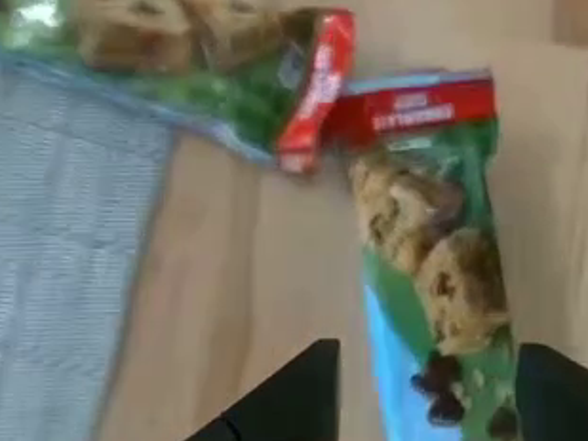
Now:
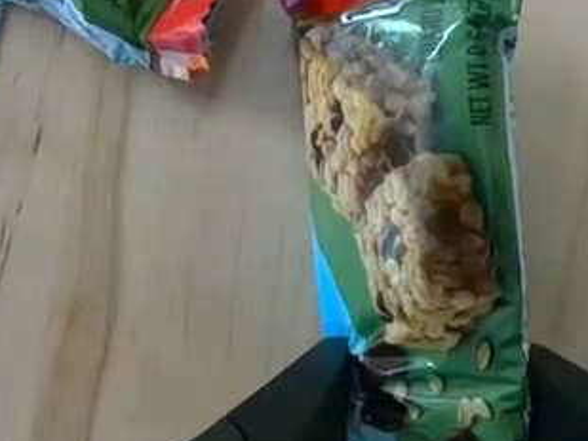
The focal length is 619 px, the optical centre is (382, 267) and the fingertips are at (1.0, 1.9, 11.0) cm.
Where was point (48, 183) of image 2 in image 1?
[206, 243]
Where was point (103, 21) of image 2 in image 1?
[249, 139]
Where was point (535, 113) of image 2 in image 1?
[531, 177]
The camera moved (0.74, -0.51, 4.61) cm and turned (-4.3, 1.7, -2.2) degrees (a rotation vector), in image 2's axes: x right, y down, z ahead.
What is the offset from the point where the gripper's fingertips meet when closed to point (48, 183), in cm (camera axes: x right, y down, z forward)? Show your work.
Match in image 1: (206, 243)
Lens distortion: small
Without the rotation = (206, 243) rotated by (4.3, -1.7, 2.2) degrees = (187, 189)
Disparity in x = 187 − 48 = 139 px
Pixels from centre = 187 − 382 = -195 px
Depth = (focal length × move right − pixels from centre × move ahead) ÷ disparity = (619 × 0.74 − (-195) × 4.61) ÷ 139 = (458.06 − (-898.95)) ÷ 139 = 1357.01 ÷ 139 = 9.8 cm
Right of the camera = (x − centre x) × depth ÷ focal length = (48 − 382) × 9.8 ÷ 619 = -5.3 cm
Down from the camera = (y − centre y) × depth ÷ focal length = (183 − 267) × 9.8 ÷ 619 = -1.3 cm
Offset = (right, down, depth) − fingertips = (-5.3, -1.3, 9.8) − (1.0, 1.9, 11.0) = (-6.3, -3.2, -1.2) cm
Between the fingers? no
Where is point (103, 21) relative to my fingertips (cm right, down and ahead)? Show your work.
Match in image 1: (249, 139)
Lens distortion: small
Without the rotation = (249, 139) rotated by (4.3, -1.7, 2.2) degrees = (233, 83)
Disparity in x = 233 − 103 = 130 px
Pixels from centre = 233 − 382 = -149 px
Depth = (focal length × move right − pixels from centre × move ahead) ÷ disparity = (619 × 0.74 − (-149) × 4.61) ÷ 130 = (458.06 − (-686.89)) ÷ 130 = 1144.95 ÷ 130 = 8.8 cm
Right of the camera = (x − centre x) × depth ÷ focal length = (103 − 382) × 8.8 ÷ 619 = -4.0 cm
Down from the camera = (y − centre y) × depth ÷ focal length = (21 − 267) × 8.8 ÷ 619 = -3.5 cm
Offset = (right, down, depth) − fingertips = (-4.0, -3.5, 8.8) − (1.0, 1.9, 11.0) = (-5.0, -5.4, -2.2) cm
Between the fingers? no
